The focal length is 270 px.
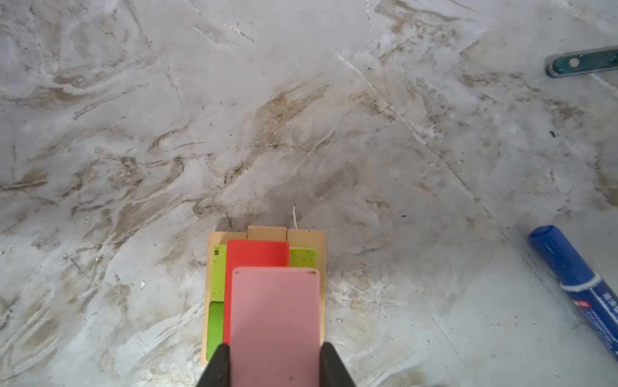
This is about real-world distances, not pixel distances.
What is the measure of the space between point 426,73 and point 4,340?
339 mm

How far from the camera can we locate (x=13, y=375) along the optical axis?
0.498 feet

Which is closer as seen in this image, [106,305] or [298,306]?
[298,306]

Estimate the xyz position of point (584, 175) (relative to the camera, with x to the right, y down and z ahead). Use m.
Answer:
(0.184, -0.011, 0.211)

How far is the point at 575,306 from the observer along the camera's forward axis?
0.624ft

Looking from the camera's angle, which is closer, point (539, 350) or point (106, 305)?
point (106, 305)

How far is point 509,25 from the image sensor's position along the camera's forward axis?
0.223m

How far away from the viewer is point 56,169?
17.4cm

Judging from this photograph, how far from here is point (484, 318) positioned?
18.9 cm

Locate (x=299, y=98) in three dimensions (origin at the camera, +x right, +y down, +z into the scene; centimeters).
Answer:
(-0.8, -6.4, 19.9)

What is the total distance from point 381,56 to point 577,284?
0.182m

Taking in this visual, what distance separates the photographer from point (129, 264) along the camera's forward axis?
0.557ft

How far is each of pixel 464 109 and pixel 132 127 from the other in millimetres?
237

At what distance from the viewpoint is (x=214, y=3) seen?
0.668 feet

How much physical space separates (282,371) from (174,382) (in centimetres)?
12.8

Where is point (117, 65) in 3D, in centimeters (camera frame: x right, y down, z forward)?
(-14.4, -8.9, 18.9)

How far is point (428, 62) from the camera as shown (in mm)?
213

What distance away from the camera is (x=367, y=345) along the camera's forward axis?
0.587ft

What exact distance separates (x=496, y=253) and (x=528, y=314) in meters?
0.040

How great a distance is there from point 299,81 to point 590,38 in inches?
8.31

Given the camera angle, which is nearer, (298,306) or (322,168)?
(298,306)
